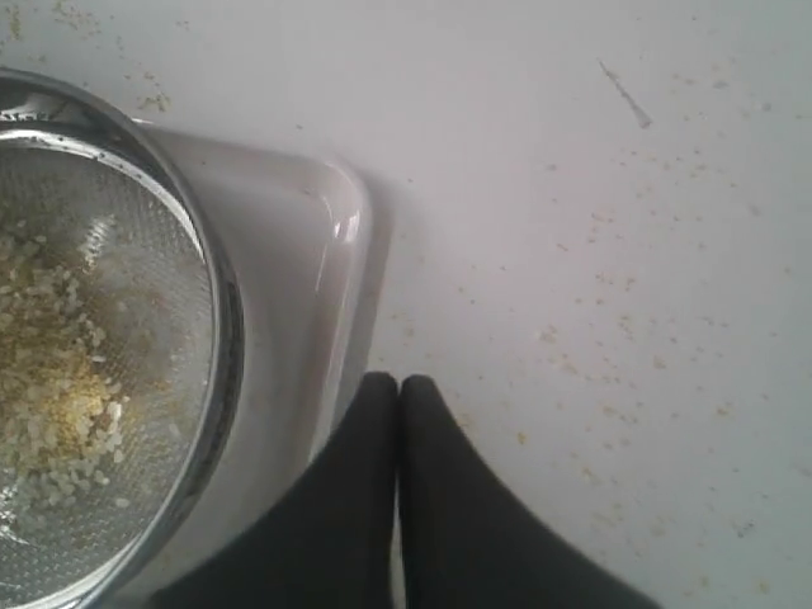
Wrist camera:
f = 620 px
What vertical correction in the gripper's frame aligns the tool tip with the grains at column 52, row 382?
The gripper's vertical error to the grains at column 52, row 382, expressed in its own frame, is 47 mm down.
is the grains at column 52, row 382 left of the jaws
Yes
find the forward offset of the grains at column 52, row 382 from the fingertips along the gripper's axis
Along where the gripper points, the separation between its tips and the grains at column 52, row 382 is 111 mm.
